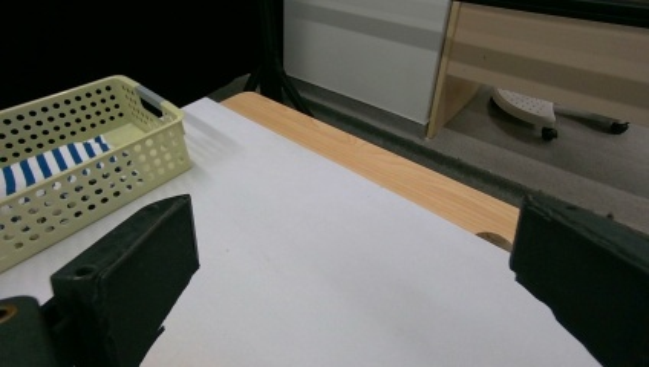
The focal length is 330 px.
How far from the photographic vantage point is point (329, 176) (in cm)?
45.6

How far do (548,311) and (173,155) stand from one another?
45.7cm

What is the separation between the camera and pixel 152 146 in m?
0.41

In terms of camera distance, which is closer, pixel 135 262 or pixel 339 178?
pixel 135 262

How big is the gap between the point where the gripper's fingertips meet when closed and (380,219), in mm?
290

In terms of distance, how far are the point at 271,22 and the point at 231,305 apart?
1.39m

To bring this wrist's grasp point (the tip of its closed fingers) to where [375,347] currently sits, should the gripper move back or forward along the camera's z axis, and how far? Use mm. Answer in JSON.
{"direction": "forward", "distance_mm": 172}

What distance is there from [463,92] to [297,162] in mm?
1439

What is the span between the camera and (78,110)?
0.51 metres

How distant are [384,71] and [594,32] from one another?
2.453 feet

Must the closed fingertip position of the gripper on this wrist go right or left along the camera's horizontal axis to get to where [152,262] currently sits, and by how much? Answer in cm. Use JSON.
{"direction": "left", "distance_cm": 4.6}

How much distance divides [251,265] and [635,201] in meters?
1.51

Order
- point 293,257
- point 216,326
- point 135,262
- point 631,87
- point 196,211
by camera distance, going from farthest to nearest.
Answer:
point 631,87 > point 196,211 > point 293,257 > point 216,326 > point 135,262

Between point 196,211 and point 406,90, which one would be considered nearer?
point 196,211

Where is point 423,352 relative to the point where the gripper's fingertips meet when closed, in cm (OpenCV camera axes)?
(7.5, 13.7, 16.8)

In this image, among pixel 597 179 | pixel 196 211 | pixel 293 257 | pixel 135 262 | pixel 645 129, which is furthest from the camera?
pixel 645 129

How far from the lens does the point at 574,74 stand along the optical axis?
3.613 ft

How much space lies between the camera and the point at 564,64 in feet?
3.63

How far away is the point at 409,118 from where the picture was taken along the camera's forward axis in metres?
1.58

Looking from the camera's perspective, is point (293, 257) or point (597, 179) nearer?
point (293, 257)

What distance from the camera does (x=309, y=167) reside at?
47.2cm

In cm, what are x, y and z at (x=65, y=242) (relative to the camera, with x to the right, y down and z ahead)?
(-29.9, 6.9, 38.1)

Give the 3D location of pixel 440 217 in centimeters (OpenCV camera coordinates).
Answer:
(13.7, 4.1, 39.2)

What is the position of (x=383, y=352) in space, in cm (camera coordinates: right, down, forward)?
(5.0, 14.4, 28.1)

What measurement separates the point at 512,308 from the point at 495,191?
3.622 feet

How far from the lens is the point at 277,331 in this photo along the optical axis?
0.977ft

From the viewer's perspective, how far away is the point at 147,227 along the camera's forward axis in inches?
2.84
